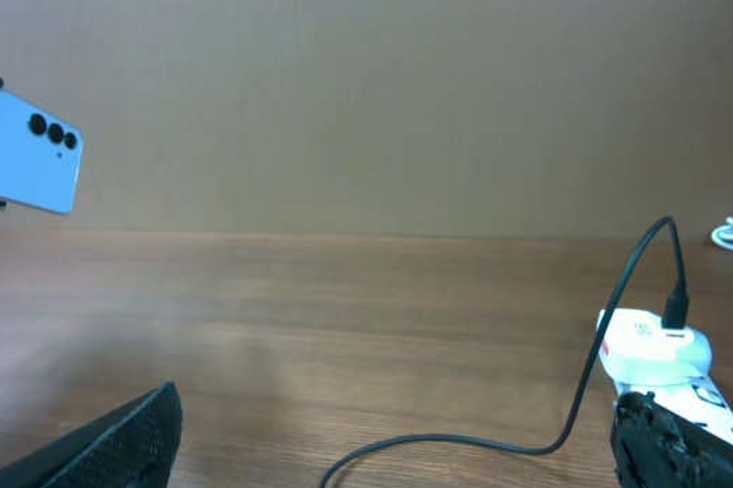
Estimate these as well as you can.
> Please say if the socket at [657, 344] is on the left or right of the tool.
Right
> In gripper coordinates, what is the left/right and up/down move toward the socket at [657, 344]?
Right 182 millimetres / down 122 millimetres
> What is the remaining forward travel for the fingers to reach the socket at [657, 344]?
187 millimetres
